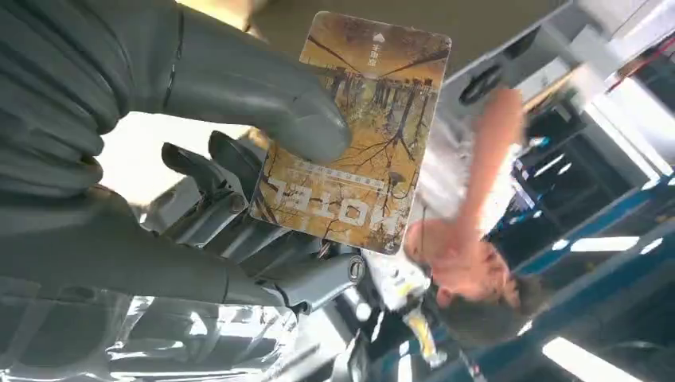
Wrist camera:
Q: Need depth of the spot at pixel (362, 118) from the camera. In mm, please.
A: 121
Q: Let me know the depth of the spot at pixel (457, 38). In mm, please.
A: 284
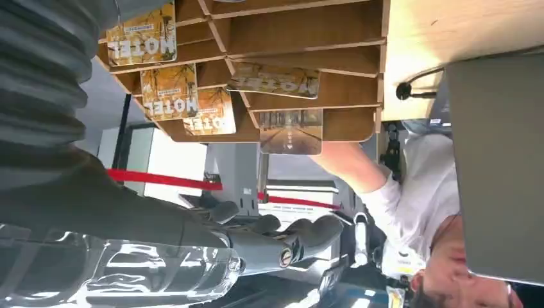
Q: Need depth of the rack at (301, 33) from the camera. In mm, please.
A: 154
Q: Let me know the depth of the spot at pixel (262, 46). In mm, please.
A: 161
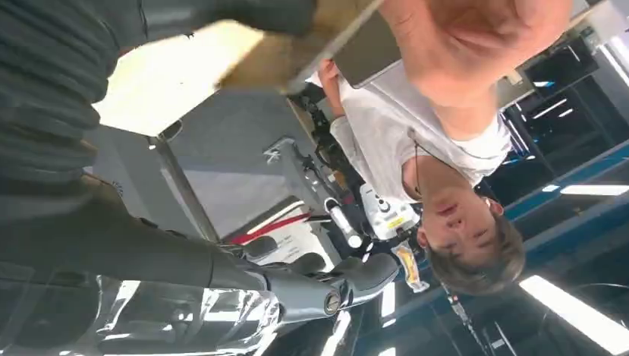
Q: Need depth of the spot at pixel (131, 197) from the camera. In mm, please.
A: 1335
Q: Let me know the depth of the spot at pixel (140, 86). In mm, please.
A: 491
